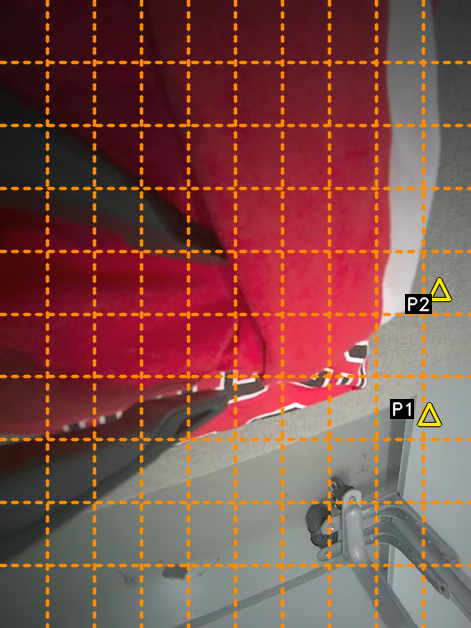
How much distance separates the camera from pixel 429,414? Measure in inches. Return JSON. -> {"answer_in": 23.4}
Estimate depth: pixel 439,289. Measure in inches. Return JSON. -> {"answer_in": 7.8}
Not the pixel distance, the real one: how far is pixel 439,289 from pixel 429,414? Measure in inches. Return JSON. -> {"answer_in": 19.9}
